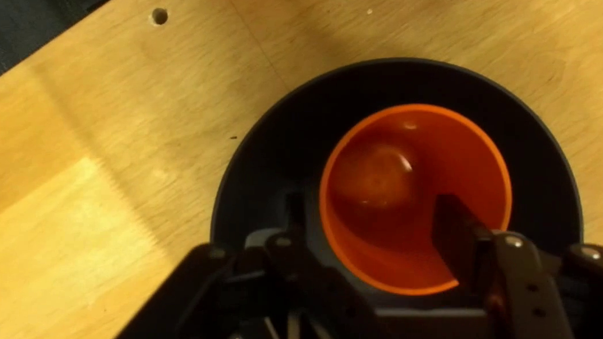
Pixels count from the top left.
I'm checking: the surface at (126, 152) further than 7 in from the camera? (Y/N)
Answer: Y.
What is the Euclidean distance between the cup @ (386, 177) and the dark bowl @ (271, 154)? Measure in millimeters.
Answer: 86 mm.
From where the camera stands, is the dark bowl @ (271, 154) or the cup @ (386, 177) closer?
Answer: The dark bowl.
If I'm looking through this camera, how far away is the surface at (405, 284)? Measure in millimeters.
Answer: 173 mm.
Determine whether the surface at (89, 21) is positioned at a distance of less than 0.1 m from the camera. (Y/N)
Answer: N.
